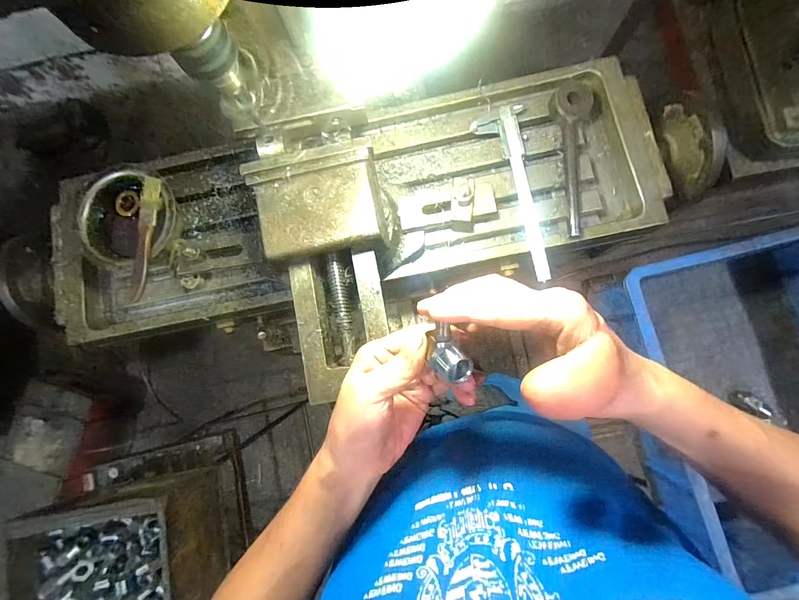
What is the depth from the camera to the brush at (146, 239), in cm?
46.0
